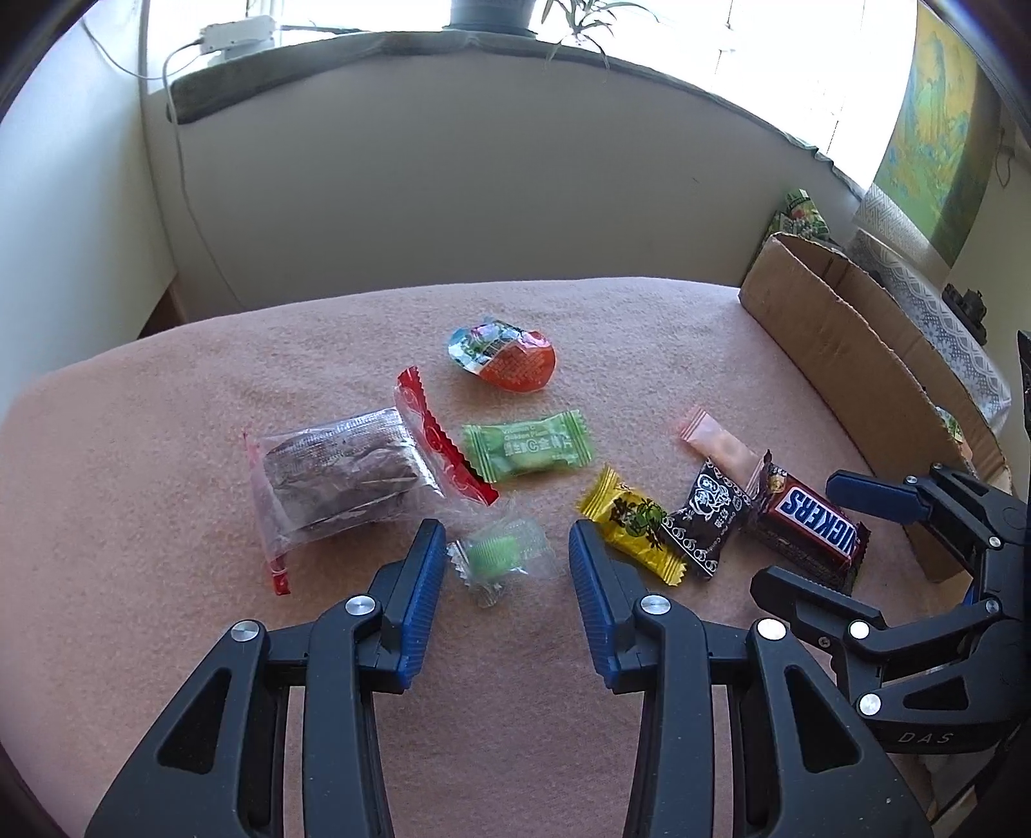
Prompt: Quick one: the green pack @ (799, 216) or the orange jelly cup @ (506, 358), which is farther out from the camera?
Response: the green pack

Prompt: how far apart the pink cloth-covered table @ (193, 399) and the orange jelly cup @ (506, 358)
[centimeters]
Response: 14.9 cm

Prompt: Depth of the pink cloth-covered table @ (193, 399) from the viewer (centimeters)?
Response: 14.3 cm

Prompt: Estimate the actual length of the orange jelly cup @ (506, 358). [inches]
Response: 1.9 in

